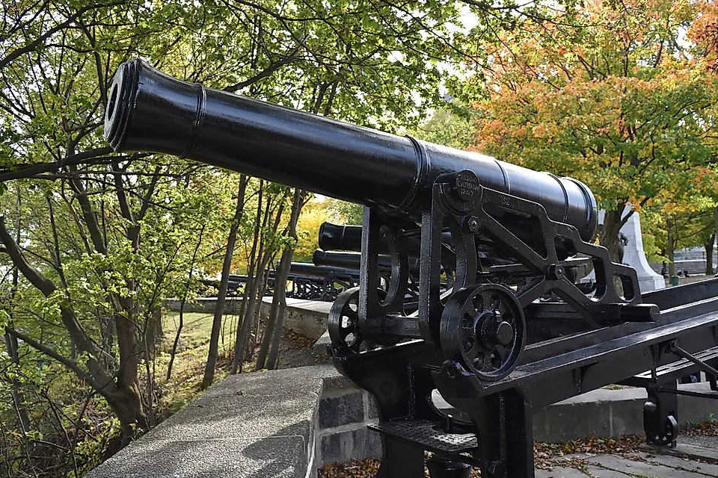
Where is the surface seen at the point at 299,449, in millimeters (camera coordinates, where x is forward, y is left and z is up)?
(2687, 259, -923)

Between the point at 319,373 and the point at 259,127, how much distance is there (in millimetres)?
2522

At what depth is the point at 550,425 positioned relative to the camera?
518 cm

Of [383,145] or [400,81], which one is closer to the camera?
[383,145]

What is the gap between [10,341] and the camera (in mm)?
8251

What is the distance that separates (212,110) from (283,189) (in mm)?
3793

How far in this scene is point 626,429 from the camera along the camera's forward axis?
17.9 feet

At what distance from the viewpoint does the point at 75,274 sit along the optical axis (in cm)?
727

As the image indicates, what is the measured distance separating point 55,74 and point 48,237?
335 cm

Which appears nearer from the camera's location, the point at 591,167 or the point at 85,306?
the point at 85,306

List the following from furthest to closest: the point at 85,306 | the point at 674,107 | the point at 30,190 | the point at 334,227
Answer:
the point at 674,107 → the point at 30,190 → the point at 85,306 → the point at 334,227

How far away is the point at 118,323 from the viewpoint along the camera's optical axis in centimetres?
646

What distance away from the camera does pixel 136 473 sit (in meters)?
2.40

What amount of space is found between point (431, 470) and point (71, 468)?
4.15 meters

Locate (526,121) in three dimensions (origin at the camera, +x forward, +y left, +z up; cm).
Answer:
(1126, -306, 216)

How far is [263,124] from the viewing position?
7.50 feet

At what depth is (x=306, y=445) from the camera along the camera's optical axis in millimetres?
2874

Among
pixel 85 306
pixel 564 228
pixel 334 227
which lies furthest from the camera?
pixel 85 306

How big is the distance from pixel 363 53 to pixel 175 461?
448cm

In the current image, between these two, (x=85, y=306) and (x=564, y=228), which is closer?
(x=564, y=228)

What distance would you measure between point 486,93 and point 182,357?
717 centimetres

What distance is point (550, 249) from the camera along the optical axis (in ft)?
9.85

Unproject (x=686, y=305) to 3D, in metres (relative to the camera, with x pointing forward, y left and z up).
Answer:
(3.92, -2.10, -0.43)
